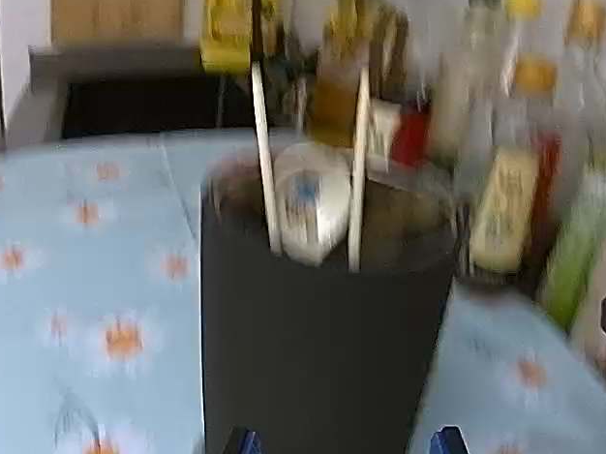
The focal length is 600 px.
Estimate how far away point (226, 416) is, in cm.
25.4
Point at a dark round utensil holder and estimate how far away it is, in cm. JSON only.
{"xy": [316, 359], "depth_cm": 21.6}
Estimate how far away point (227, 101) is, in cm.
108.4
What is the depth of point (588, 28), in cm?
40.8
